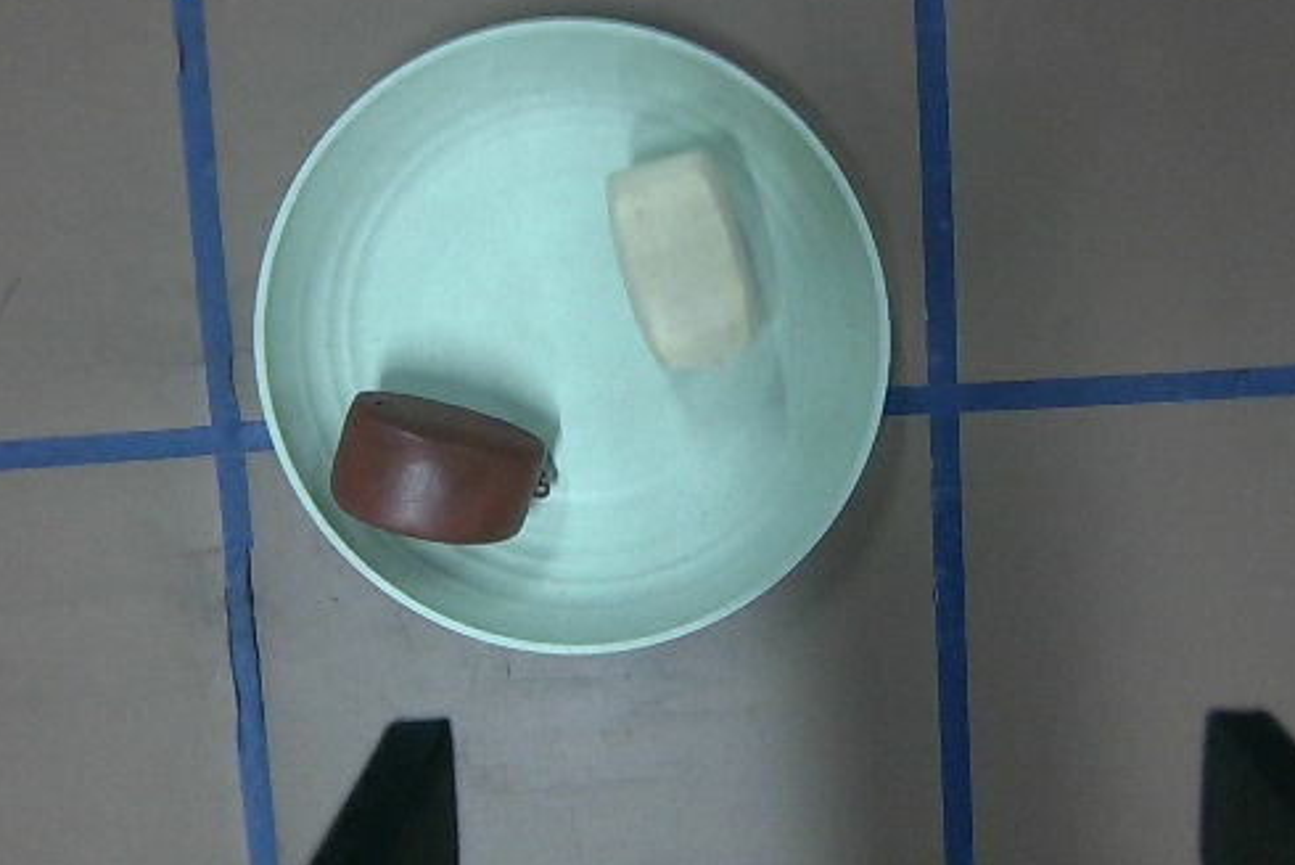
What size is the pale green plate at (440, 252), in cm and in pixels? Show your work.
Real span ≈ 20.1 cm
Opposite edges: (347, 112), (797, 563)
Span in the image = sqrt((797 - 347)^2 + (563 - 112)^2) = 637 px
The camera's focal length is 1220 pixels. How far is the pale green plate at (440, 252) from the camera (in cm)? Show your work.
Distance from the camera = focal length * real span / span in the image = 1220 * 20.1 / 637 = 38.5 cm
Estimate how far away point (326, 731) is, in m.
0.42
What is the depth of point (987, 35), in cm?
40.2
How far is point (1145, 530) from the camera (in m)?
0.42
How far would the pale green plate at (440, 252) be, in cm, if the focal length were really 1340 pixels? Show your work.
Distance from the camera = focal length * real span / span in the image = 1340 * 20.1 / 637 = 42.3 cm
